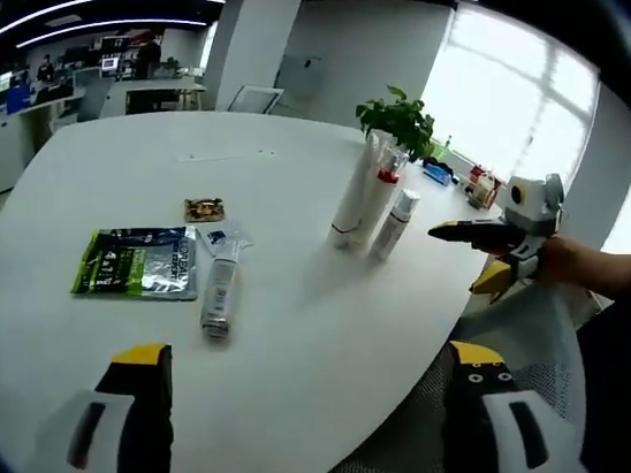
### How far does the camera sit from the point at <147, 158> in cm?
43.9

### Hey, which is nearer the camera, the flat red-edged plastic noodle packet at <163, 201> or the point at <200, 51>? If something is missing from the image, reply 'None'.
None

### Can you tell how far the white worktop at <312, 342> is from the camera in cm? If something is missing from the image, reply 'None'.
23.7

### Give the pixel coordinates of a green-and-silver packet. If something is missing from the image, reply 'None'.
<136, 262>

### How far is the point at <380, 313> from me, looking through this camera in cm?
29.8

